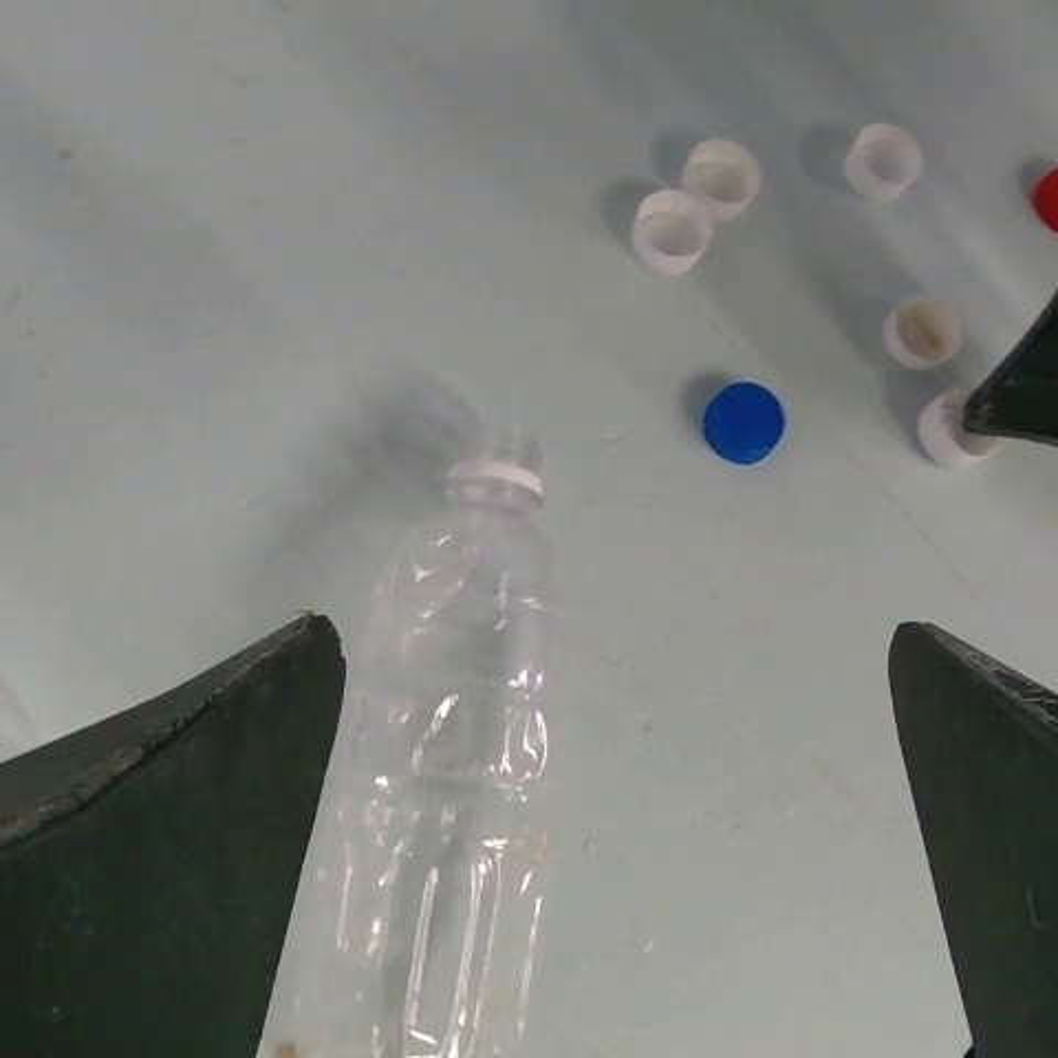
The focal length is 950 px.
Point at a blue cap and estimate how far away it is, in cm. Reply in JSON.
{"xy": [743, 419], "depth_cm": 36.0}
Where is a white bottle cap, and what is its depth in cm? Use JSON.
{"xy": [887, 153], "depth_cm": 41.4}
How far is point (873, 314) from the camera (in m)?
0.40
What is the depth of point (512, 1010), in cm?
30.0
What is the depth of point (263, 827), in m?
0.12
